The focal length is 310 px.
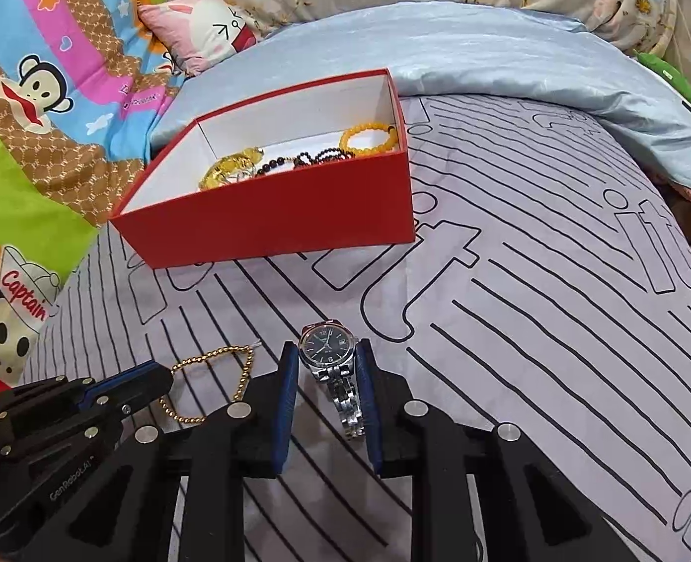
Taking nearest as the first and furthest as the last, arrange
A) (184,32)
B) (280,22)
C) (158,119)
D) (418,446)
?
1. (418,446)
2. (158,119)
3. (184,32)
4. (280,22)

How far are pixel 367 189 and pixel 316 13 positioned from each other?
1.118 metres

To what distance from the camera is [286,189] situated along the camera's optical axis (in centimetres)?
16.4

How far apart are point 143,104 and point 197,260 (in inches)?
20.96

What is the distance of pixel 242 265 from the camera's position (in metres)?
0.216

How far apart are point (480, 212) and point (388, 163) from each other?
0.293 ft

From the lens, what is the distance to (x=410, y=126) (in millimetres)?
290

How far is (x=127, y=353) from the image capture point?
0.623 feet

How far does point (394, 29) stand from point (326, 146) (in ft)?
1.814

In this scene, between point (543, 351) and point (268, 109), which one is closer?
point (543, 351)

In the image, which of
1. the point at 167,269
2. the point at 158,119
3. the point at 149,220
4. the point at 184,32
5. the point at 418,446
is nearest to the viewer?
the point at 418,446

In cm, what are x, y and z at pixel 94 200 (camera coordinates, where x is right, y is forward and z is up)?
(-43.0, 38.6, 13.7)

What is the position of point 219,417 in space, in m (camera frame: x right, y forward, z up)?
(-0.033, 0.072, -0.037)

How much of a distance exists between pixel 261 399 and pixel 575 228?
0.714 feet

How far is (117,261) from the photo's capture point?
26.2cm

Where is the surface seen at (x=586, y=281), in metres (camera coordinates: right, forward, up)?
(0.149, 0.147, -0.001)

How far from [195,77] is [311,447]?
96.0cm

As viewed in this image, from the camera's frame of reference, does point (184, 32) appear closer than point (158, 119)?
No

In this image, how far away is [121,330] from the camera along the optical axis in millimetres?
204

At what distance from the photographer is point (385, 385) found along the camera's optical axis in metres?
0.092

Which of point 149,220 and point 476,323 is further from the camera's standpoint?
point 149,220

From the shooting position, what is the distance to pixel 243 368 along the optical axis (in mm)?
167

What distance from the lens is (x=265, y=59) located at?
548 mm
